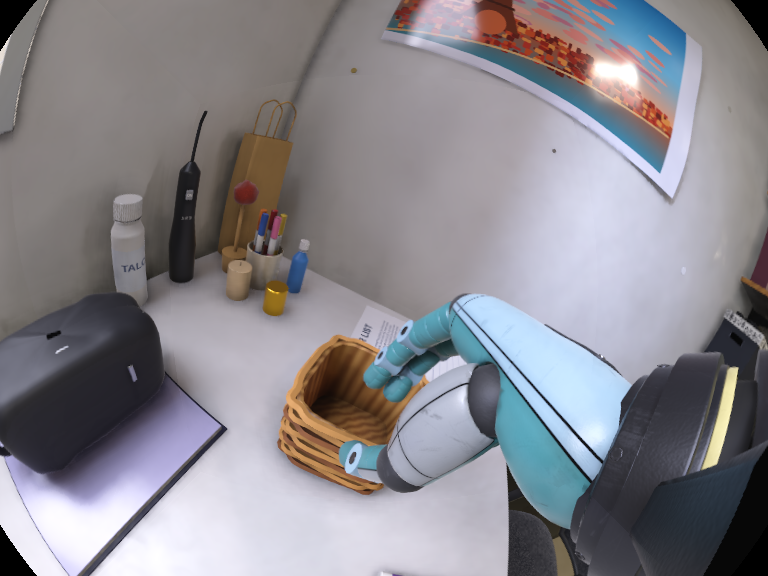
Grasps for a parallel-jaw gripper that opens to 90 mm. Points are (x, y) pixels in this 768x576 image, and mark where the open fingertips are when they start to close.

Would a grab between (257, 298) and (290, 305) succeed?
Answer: Yes

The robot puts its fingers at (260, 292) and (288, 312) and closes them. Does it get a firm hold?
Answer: Yes

